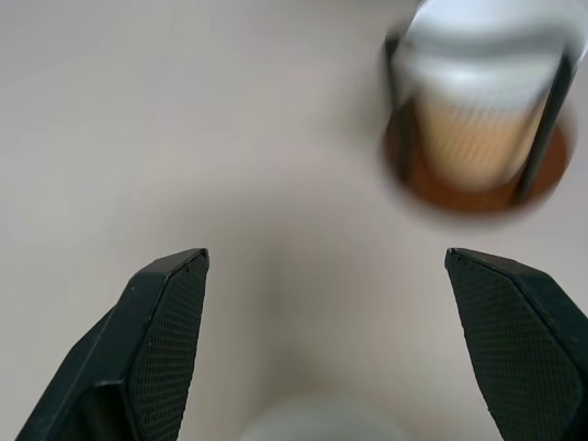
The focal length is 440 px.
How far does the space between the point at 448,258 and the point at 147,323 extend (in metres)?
0.074

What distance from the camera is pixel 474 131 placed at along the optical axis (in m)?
0.210

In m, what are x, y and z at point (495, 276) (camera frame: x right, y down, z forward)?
(0.038, 0.011, 0.082)

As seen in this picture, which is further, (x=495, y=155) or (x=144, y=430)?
(x=495, y=155)

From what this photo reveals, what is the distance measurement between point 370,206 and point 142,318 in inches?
8.24

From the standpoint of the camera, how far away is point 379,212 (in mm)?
260

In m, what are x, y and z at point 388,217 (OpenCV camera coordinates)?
(0.055, -0.002, 0.256)

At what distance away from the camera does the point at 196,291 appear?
3.75 inches

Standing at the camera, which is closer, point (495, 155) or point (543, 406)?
point (543, 406)

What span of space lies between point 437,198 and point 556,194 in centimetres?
6.2

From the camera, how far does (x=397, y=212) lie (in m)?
0.257

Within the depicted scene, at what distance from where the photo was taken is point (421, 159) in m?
0.259

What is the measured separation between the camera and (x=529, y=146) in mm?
217

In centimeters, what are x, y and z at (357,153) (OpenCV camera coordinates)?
(4.0, -4.3, 28.0)

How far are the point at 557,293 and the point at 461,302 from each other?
2.7 centimetres

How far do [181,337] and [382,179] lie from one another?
0.680 ft

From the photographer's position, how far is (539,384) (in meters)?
0.069

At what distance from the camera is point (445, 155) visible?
0.781 ft

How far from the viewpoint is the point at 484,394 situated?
87 millimetres
